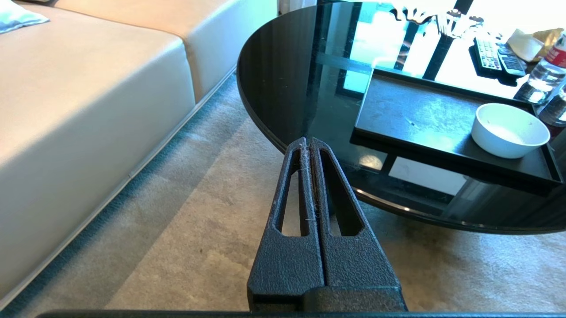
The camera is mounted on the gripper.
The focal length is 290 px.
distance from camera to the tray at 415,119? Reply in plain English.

The estimated depth of the tray at 415,119 from the camera is 23.1 in.

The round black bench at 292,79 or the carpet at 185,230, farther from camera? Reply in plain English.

For the round black bench at 292,79 versus the carpet at 185,230, the deeper object is the carpet.

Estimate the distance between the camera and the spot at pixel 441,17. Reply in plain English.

From the viewpoint of this photo, the spot at pixel 441,17 is 39.2 in away.

